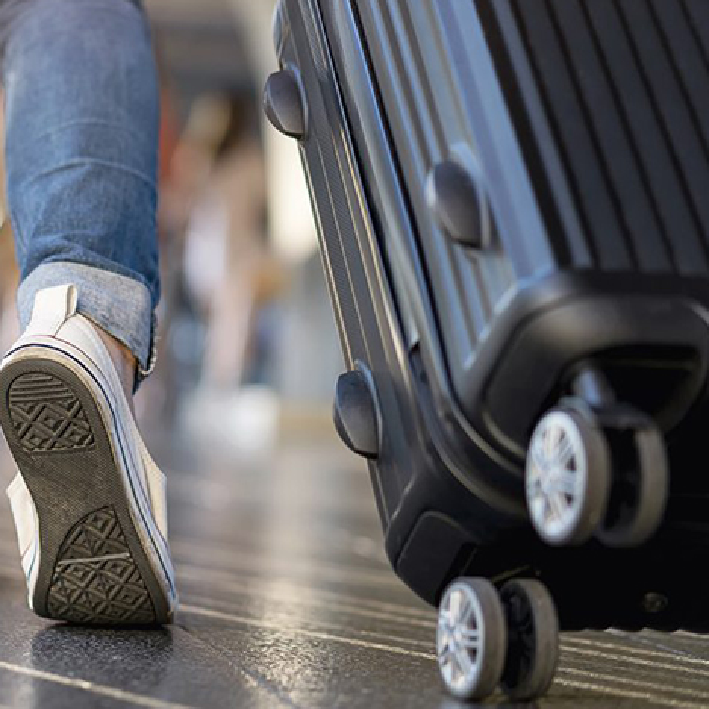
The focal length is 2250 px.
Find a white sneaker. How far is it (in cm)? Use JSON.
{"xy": [81, 476], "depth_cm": 152.2}
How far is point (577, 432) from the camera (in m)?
1.243
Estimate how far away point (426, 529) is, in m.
1.438
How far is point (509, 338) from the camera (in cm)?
131.7
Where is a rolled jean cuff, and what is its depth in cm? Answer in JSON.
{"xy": [100, 303], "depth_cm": 157.8}
